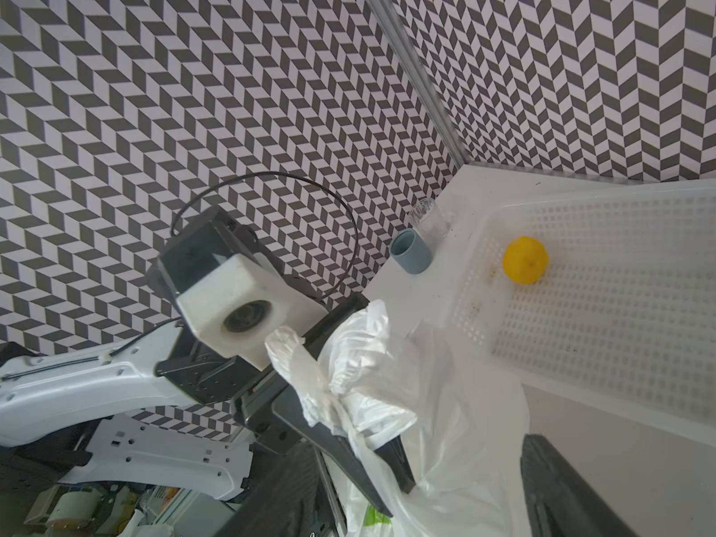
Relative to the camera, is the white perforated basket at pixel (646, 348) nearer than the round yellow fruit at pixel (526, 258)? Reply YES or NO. YES.
